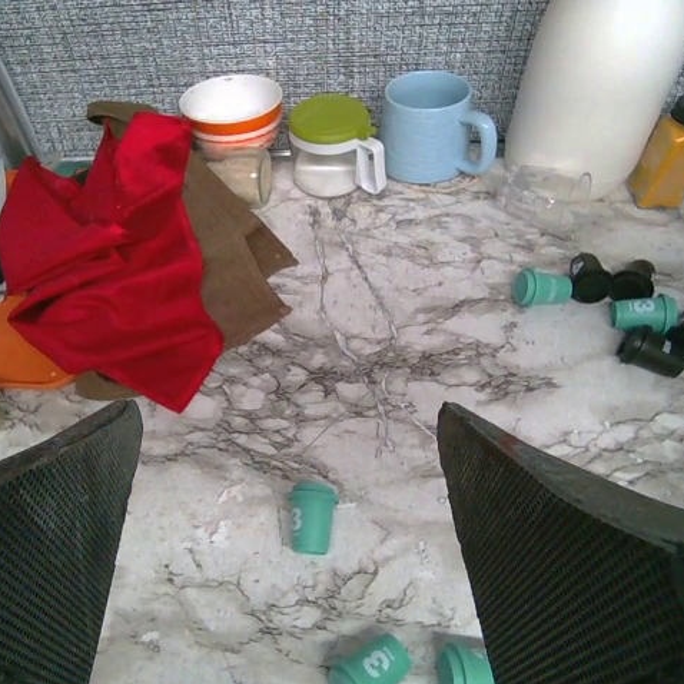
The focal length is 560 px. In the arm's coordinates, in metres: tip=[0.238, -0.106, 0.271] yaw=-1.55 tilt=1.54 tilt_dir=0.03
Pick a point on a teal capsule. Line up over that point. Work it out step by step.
Teal capsule: at (312, 515)
Going straight down, the gripper lands at: (305, 627)
Error right in the picture ≈ 0.006 m
Error up in the picture ≈ 0.063 m
Picture right, in the arm's axes = (cos(yaw), sin(yaw)) = (cos(-1.55), sin(-1.55)) = (0.021, -1.000)
Picture up, in the arm's axes = (-sin(yaw), cos(yaw)) = (1.000, 0.021)
Move = error right × picture right + error up × picture up = 0.006 × (0.021, -1.000) + 0.063 × (1.000, 0.021) = (0.063, -0.005) m
Goal = tip + move = (0.238, -0.106) + (0.063, -0.005) = (0.301, -0.111) m
Distance to move = √(0.063² + (-0.005)²) = 0.063 m
Already lined up (within 0.02 m)? 0.063 ≥ 0.02, so no
